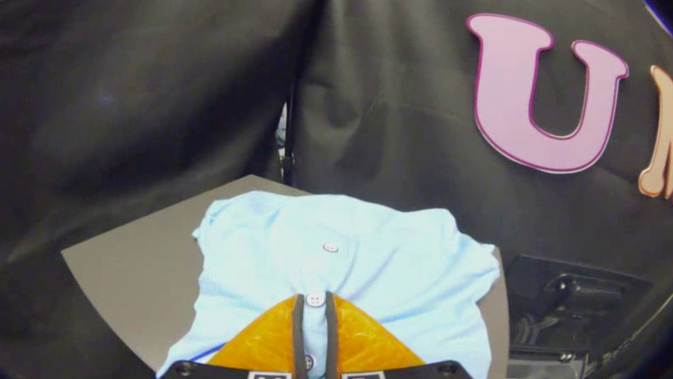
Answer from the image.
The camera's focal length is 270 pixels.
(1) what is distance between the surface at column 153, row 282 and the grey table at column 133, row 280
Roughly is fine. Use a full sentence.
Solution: Between the surface at column 153, row 282 and the grey table at column 133, row 280, the distance is 2 centimeters.
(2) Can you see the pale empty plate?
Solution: No.
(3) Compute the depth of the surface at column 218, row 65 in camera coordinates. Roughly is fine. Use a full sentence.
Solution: Measured from the camera, the surface at column 218, row 65 is 32 centimeters away.
